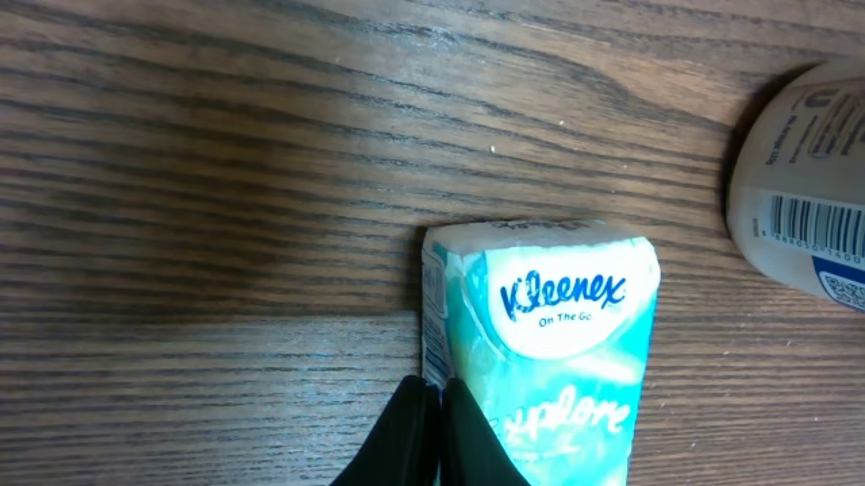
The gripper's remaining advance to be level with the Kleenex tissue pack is 0.5 cm.
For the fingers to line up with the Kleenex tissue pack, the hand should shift 2.3 cm to the right.
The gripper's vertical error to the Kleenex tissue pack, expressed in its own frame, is 2.5 cm up.
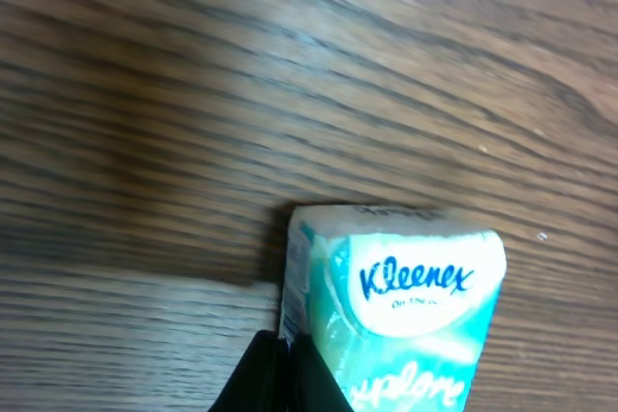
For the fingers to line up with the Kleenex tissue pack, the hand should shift 2.7 cm to the right.
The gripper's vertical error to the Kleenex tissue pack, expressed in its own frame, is 2.2 cm up.
